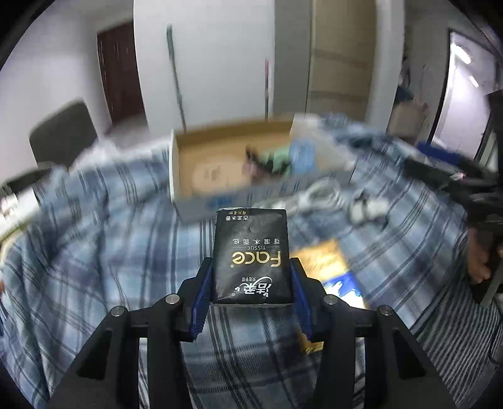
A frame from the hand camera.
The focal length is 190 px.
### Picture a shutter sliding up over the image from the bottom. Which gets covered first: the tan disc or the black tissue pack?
the black tissue pack

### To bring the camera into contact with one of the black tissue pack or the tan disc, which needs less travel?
the black tissue pack

